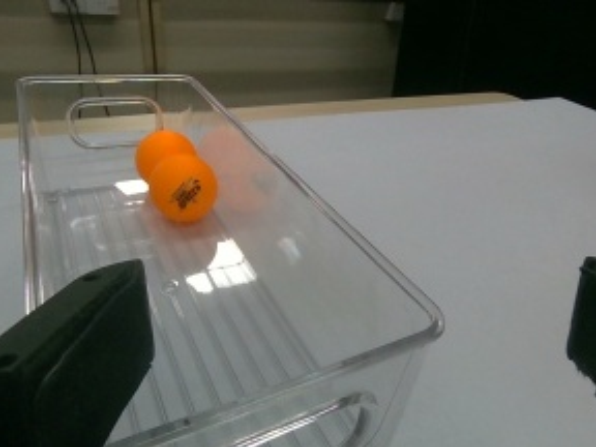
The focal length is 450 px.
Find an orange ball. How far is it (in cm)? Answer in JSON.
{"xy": [181, 176], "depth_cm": 26.4}
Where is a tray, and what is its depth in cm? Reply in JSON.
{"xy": [294, 323], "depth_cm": 22.1}
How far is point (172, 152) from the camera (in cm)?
28.8
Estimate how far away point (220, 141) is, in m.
0.262
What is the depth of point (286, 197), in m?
0.196
